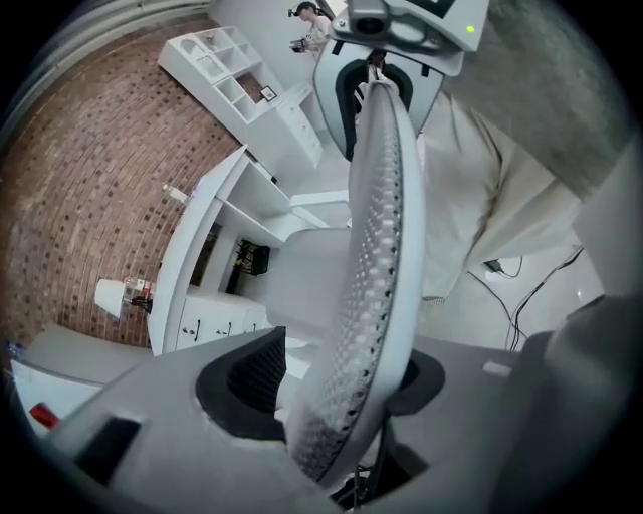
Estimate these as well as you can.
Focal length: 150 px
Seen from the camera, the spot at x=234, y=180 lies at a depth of 72.5 cm.
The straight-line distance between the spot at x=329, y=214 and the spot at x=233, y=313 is 97.1 cm.
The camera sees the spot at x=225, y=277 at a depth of 130.6 cm.
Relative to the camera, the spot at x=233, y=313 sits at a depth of 77.0 cm.
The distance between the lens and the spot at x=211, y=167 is 112.9 cm.
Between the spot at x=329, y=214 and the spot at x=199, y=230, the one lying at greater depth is the spot at x=329, y=214.
